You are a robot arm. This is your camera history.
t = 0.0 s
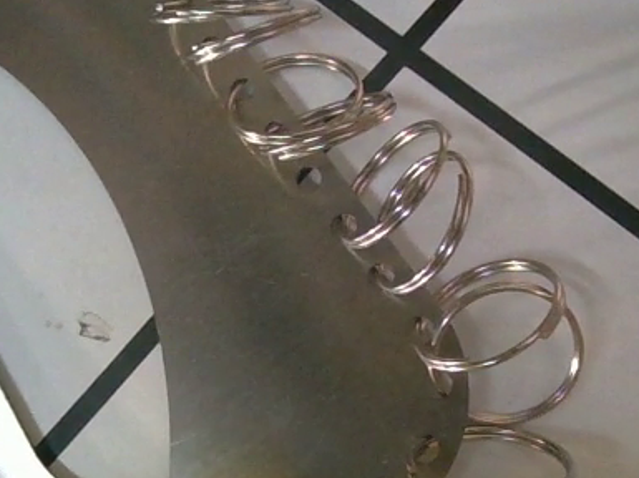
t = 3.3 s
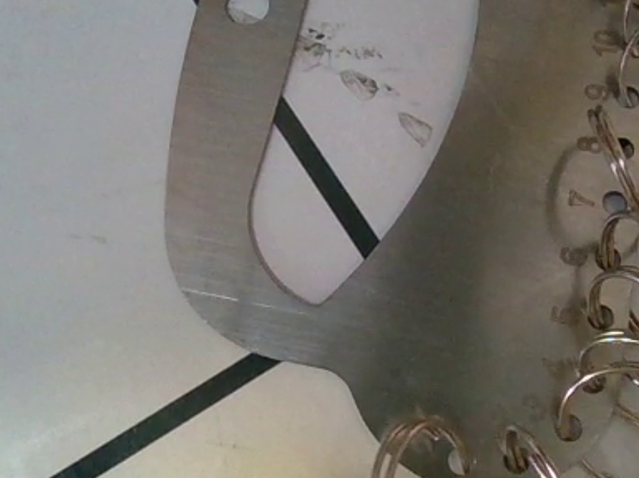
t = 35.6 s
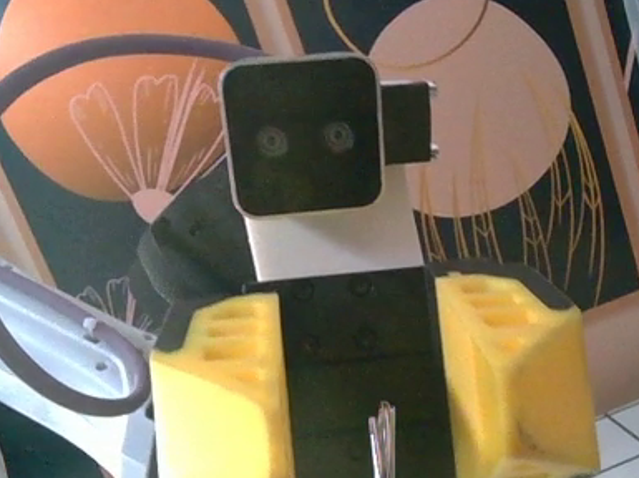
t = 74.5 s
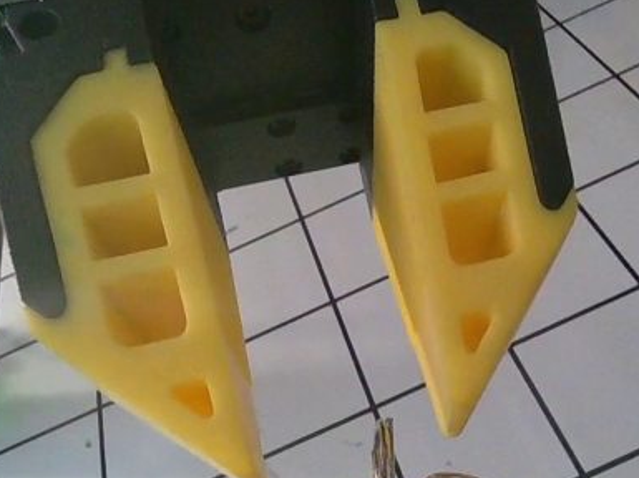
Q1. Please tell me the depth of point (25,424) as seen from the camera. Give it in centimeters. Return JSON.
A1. {"estimate_cm": 53}

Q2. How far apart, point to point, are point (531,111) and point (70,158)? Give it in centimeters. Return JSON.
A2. {"estimate_cm": 7}

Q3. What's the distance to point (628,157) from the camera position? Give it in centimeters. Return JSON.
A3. {"estimate_cm": 50}

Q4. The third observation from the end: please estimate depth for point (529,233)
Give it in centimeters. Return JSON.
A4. {"estimate_cm": 11}

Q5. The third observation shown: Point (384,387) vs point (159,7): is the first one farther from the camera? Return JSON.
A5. {"estimate": false}

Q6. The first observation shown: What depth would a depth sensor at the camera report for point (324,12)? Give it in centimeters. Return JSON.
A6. {"estimate_cm": 12}

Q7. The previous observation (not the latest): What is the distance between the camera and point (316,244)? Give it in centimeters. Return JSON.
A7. {"estimate_cm": 19}

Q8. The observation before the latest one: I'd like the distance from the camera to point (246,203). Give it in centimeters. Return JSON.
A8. {"estimate_cm": 19}

